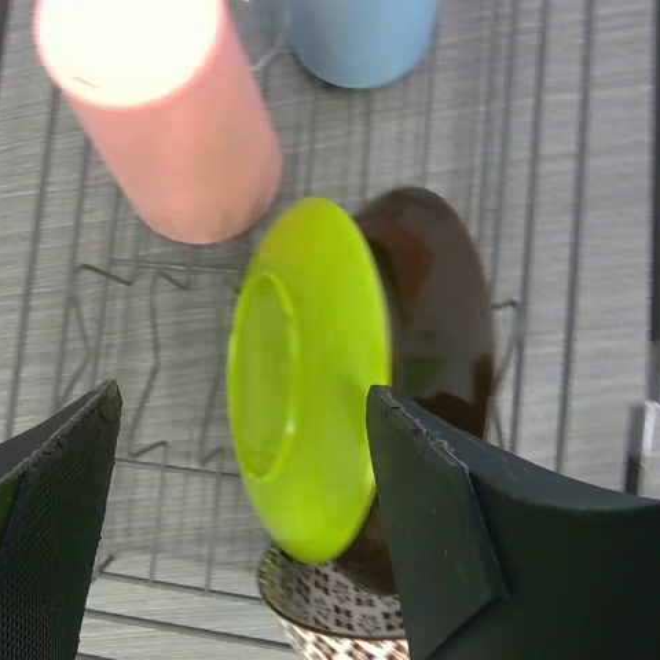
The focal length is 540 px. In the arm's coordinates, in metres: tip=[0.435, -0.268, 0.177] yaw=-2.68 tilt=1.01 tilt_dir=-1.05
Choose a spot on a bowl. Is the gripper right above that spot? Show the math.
Bowl: at (332, 618)
Going straight down, the gripper lands at: (265, 400)
Gap right in the picture ≈ 0.024 m
Gap up in the picture ≈ -0.076 m
Picture right, in the arm's axes = (cos(yaw), sin(yaw)) = (cos(-2.68), sin(-2.68)) = (-0.895, -0.445)
Picture up, in the arm's axes = (-sin(yaw), cos(yaw)) = (0.445, -0.895)
Move = gap right × picture right + gap up × picture up = 0.024 × (-0.895, -0.445) + (-0.076) × (0.445, -0.895) = (-0.055, 0.057) m
Target = tip + move = (0.435, -0.268) + (-0.055, 0.057) = (0.380, -0.211) m
Distance to move = √((-0.055)² + 0.057²) = 0.079 m
Lined up (within 0.02 m)? 0.079 ≥ 0.02, so no
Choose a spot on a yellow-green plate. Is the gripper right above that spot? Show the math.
Yellow-green plate: at (310, 343)
Going straight down, the gripper lands at: (265, 400)
Gap right in the picture ≈ 0.017 m
Gap up in the picture ≈ 0.019 m
Picture right, in the arm's axes = (cos(yaw), sin(yaw)) = (cos(-2.68), sin(-2.68)) = (-0.895, -0.445)
Picture up, in the arm's axes = (-sin(yaw), cos(yaw)) = (0.445, -0.895)
Move = gap right × picture right + gap up × picture up = 0.017 × (-0.895, -0.445) + 0.019 × (0.445, -0.895) = (-0.007, -0.025) m
Target = tip + move = (0.435, -0.268) + (-0.007, -0.025) = (0.428, -0.293) m
Distance to move = √((-0.007)² + (-0.025)²) = 0.026 m
Lined up (within 0.02 m)? 0.026 ≥ 0.02, so no
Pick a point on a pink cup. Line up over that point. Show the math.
Pink cup: at (154, 76)
Going straight down, the gripper lands at: (265, 400)
Gap right in the picture ≈ -0.029 m
Gap up in the picture ≈ 0.098 m
Picture right, in the arm's axes = (cos(yaw), sin(yaw)) = (cos(-2.68), sin(-2.68)) = (-0.895, -0.445)
Picture up, in the arm's axes = (-sin(yaw), cos(yaw)) = (0.445, -0.895)
Move = gap right × picture right + gap up × picture up = -0.029 × (-0.895, -0.445) + 0.098 × (0.445, -0.895) = (0.070, -0.075) m
Target = tip + move = (0.435, -0.268) + (0.070, -0.075) = (0.505, -0.343) m
Distance to move = √(0.070² + (-0.075)²) = 0.103 m
Lined up before the move (within 0.02 m)? 0.103 ≥ 0.02, so no
